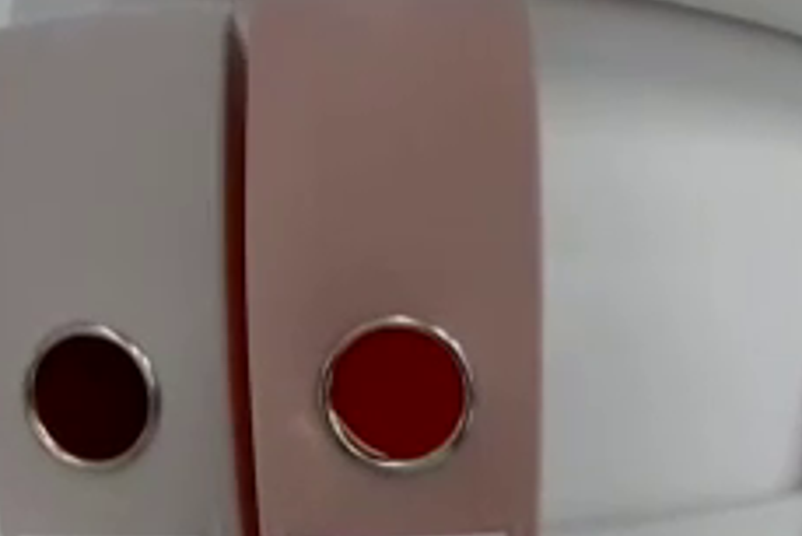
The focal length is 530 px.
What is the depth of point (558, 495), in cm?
38.8
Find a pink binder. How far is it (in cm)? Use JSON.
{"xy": [390, 96], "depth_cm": 9.9}
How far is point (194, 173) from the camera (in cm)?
9.8
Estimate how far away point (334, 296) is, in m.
0.101
